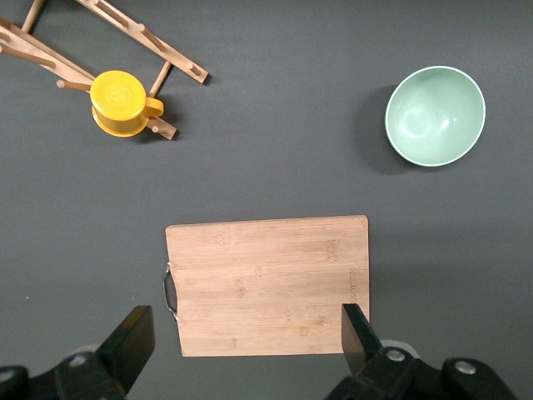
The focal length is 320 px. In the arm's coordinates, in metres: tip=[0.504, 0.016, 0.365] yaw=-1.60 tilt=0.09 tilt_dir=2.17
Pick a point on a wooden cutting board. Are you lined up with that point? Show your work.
Wooden cutting board: pixel (263, 287)
Where the gripper would land: (279, 209)
Offset right in the picture ≈ -0.028 m
Offset up in the picture ≈ -0.131 m
Picture right, in the arm's axes = (cos(yaw), sin(yaw)) = (cos(-1.60), sin(-1.60)) = (-0.029, -1.000)
Picture up, in the arm's axes = (-sin(yaw), cos(yaw)) = (1.000, -0.029)
Move = offset right × picture right + offset up × picture up = -0.028 × (-0.029, -1.000) + (-0.131) × (1.000, -0.029) = (-0.130, 0.032) m
Target = tip + move = (0.504, 0.016) + (-0.130, 0.032) = (0.374, 0.048) m
Distance to move = √((-0.130)² + 0.032²) = 0.134 m
Lined up (within 0.02 m)? 0.134 ≥ 0.02, so no
